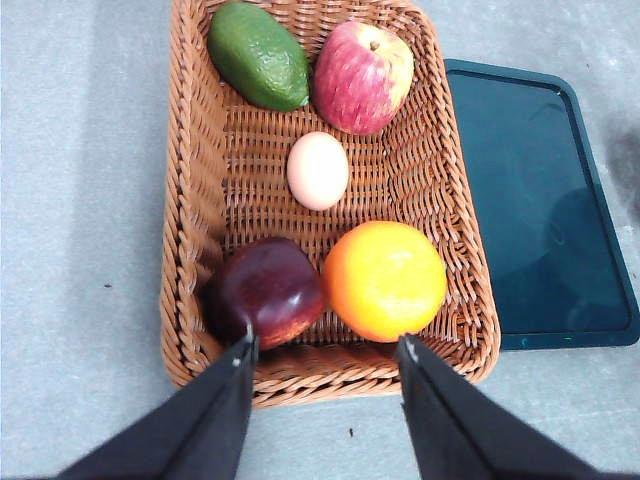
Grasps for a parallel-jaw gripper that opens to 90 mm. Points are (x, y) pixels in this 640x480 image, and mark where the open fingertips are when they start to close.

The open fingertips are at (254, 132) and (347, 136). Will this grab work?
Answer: No

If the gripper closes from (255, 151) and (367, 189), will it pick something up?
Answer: Yes

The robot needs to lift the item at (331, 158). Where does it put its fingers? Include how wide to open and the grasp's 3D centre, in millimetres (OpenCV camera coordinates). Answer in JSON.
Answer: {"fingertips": [[268, 176], [350, 186]], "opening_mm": 62, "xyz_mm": [-16, -42, 332]}

